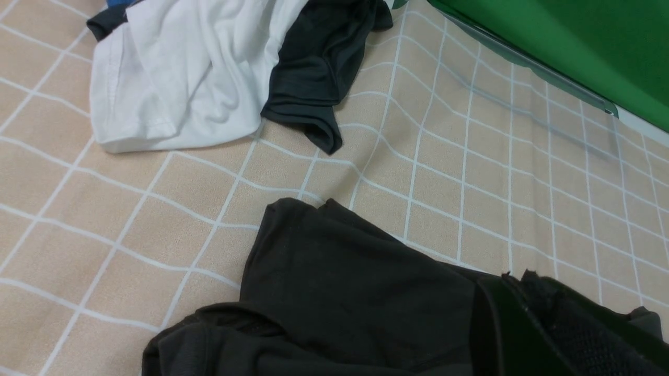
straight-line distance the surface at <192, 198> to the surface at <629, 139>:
49.5 centimetres
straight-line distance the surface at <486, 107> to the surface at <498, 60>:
7.6 centimetres
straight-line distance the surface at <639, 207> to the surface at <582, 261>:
12.9 centimetres
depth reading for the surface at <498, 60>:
51.5 centimetres
